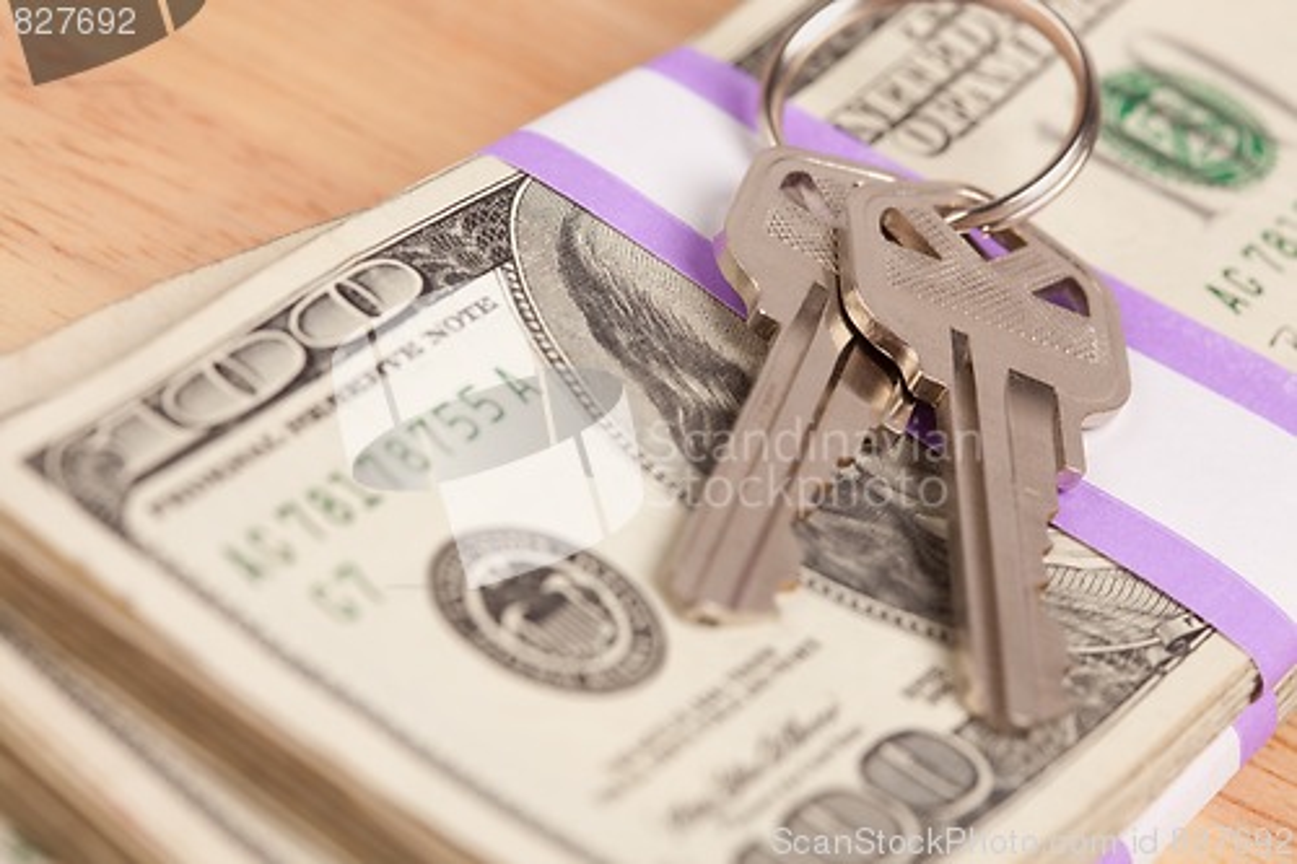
[request] How far back from the lens is the key head at (981, 304)?
[a] 23.6 centimetres
[b] 13.9 centimetres
[reply] a
[request] More than 30 centimetres between the camera and the key blade at (1002, 546)?
[a] Yes
[b] No
[reply] b
[request] If you measured straight from the silver key at (989, 413) to the key head at (981, 304) with a ruler, what would you get?
[reply] 1.1 centimetres
[request] For this image, determine the depth of the silver key at (989, 413).
[a] 13.5 centimetres
[b] 4.6 centimetres
[c] 7.9 centimetres
[d] 23.0 centimetres
[reply] d
[request] Tell me which of pixel (1243, 416) and pixel (146, 569) sits nearer to the lens.
[a] pixel (146, 569)
[b] pixel (1243, 416)
[reply] a
[request] Depth to pixel (250, 89), please.
[a] 8.6 centimetres
[b] 15.3 centimetres
[c] 27.3 centimetres
[reply] c
[request] In this picture, how far from the camera is pixel (335, 470)?
[a] 22.0 centimetres
[b] 10.9 centimetres
[reply] a
